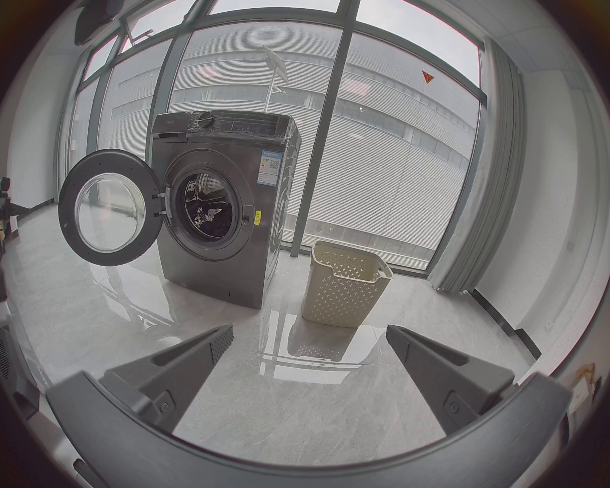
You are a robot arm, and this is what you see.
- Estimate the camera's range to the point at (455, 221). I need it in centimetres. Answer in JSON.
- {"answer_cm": 126.5}
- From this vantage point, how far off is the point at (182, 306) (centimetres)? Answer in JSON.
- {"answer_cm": 65.3}
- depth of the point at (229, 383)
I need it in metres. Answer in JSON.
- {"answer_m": 0.433}
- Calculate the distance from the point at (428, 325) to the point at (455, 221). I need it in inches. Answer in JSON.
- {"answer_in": 42.2}
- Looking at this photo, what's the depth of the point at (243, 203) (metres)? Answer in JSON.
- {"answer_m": 0.562}
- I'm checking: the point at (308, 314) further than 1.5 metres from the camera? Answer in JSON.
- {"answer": false}
